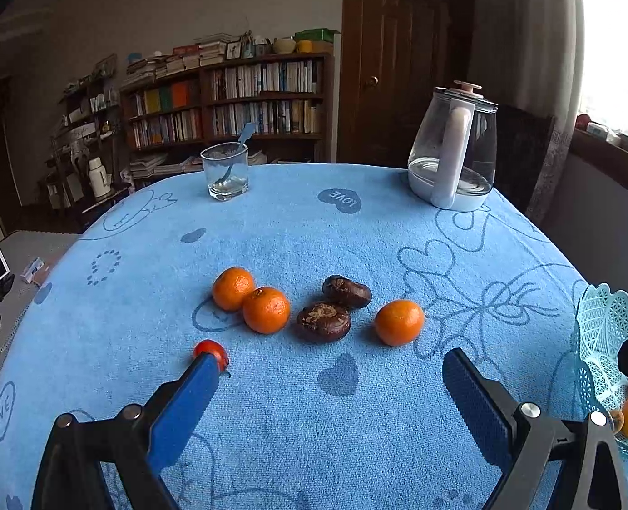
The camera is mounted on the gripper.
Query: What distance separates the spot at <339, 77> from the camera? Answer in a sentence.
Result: The spot at <339, 77> sits about 1.543 metres away.
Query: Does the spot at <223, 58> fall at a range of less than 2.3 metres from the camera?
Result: yes
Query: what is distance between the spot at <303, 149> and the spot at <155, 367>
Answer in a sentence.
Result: That's roughly 1.733 metres.
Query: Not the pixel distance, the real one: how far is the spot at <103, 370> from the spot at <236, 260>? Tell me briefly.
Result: Roughly 0.181 metres in a straight line.
